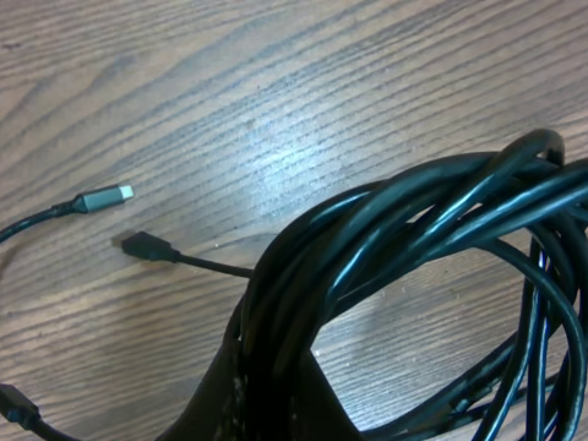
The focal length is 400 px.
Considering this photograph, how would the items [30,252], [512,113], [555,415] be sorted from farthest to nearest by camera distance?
[512,113]
[30,252]
[555,415]

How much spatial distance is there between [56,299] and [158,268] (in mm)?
59

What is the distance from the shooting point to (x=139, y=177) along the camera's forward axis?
0.227 meters

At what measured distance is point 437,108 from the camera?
0.256 metres

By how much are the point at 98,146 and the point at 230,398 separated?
0.202m

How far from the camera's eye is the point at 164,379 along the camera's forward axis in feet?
0.733

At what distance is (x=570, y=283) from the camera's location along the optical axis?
11.8 cm

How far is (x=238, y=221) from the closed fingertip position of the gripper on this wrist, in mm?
145

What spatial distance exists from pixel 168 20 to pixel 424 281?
22.2cm

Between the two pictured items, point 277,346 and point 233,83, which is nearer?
point 277,346

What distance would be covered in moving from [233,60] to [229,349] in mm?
198

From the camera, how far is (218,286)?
23.0cm

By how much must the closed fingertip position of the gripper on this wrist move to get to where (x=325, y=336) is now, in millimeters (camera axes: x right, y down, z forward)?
(25, 35, 143)

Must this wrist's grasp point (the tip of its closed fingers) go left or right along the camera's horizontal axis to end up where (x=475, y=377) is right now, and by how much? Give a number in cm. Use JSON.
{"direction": "right", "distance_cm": 6.9}

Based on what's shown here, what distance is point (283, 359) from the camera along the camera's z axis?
0.271 feet

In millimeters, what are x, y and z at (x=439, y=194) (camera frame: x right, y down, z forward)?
(32, -6, 90)

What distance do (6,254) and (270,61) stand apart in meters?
0.189

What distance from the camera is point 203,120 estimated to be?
0.234 meters

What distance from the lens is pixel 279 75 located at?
0.794 ft

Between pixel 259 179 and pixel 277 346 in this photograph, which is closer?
pixel 277 346

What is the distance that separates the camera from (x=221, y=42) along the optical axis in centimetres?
23.8

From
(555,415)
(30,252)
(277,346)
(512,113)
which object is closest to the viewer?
(277,346)

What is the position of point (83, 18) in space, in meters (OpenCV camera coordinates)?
(-0.124, -0.119, 0.226)

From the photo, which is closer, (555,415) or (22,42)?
(555,415)

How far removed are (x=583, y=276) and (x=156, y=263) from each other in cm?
19.5

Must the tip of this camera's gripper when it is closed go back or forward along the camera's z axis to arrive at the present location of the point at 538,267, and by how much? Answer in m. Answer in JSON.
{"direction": "forward", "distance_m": 0.019}

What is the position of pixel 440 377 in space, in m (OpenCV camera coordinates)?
(0.089, 0.097, 0.248)
